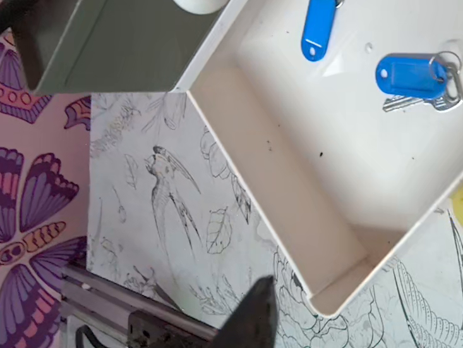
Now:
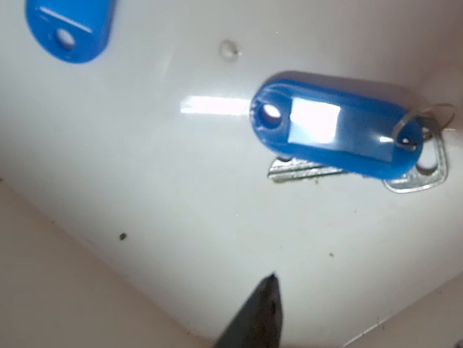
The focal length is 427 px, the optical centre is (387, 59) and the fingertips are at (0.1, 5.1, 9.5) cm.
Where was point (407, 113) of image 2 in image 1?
[438, 63]
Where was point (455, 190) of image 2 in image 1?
out of view
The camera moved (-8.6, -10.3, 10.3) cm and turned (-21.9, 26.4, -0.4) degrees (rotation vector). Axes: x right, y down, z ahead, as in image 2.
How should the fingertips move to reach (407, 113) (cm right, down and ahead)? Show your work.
In image 1: (438, 63)
Lens distortion: small
With the camera's turn undone = (438, 63) rotated by (21.9, -26.4, 0.4) degrees = (229, -116)
Parallax in y = -116 − 113 = -229 px
Pixels from centre = -116 − 59 = -175 px
Depth = (focal length × move down − pixels from centre × move ahead) / parallax = (427 × (-10.3) − (-175) × 10.3) / (-229) = (-4398.1 − (-1802.5)) / (-229) = -2595.6 / (-229) = 11.3 cm
Right of the camera = (x − centre x) × depth / focal length = (407 − 387) × 11.3 / 427 = 0.5 cm
Down from the camera = (y − centre y) × depth / focal length = (113 − 59) × 11.3 / 427 = 1.4 cm
From the fingertips = (right, down, depth) − fingertips = (0.5, 1.4, 11.3) − (0.1, 5.1, 9.5) = (0.4, -3.7, 1.8) cm
Between the fingers? no
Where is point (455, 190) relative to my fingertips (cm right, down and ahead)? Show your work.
In image 1: out of view, so can't triangulate
Depth by eye ≈ 12.6 cm
Right of the camera ≈ 2.0 cm
Down from the camera ≈ 3.6 cm
From the fingertips = (right, down, depth) − fingertips = (2.0, 3.6, 12.6) − (0.1, 5.1, 9.5) = (1.9, -1.5, 3.1) cm
Between the fingers? no
